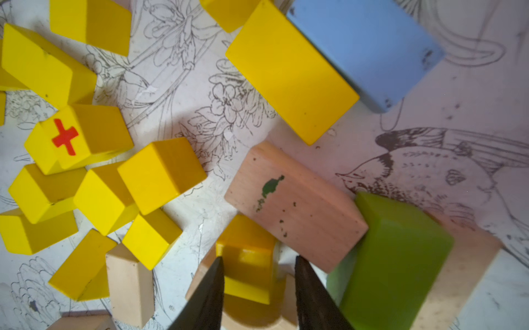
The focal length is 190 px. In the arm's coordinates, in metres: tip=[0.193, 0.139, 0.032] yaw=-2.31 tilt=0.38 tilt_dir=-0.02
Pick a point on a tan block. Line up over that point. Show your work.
Tan block: at (295, 205)
Where the gripper would land: (260, 267)
Error right in the picture ~ 0.016 m
Error up in the picture ~ 0.034 m
Picture right, in the arm's axes = (cos(yaw), sin(yaw)) = (cos(-2.31), sin(-2.31)) = (-0.674, -0.739)
Picture up, in the arm's axes = (-sin(yaw), cos(yaw)) = (0.739, -0.674)
Move = error right * picture right + error up * picture up = 0.016 * (-0.674, -0.739) + 0.034 * (0.739, -0.674) = (0.014, -0.035) m
Goal = tip + move = (0.193, 0.139) + (0.014, -0.035) = (0.207, 0.104) m
Distance to move = sqrt(0.014**2 + (-0.035)**2) = 0.038 m
Lined up to begin with (within 0.02 m)? 0.038 >= 0.02, so no
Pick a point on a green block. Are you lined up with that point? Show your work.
Green block: at (392, 257)
Where the gripper would land: (260, 267)
Error right in the picture ~ 0.055 m
Error up in the picture ~ 0.018 m
Picture right, in the arm's axes = (cos(yaw), sin(yaw)) = (cos(-2.31), sin(-2.31)) = (-0.674, -0.739)
Picture up, in the arm's axes = (-sin(yaw), cos(yaw)) = (0.739, -0.674)
Move = error right * picture right + error up * picture up = 0.055 * (-0.674, -0.739) + 0.018 * (0.739, -0.674) = (-0.024, -0.053) m
Goal = tip + move = (0.193, 0.139) + (-0.024, -0.053) = (0.169, 0.086) m
Distance to move = sqrt((-0.024)**2 + (-0.053)**2) = 0.058 m
Lined up (within 0.02 m)? 0.058 >= 0.02, so no
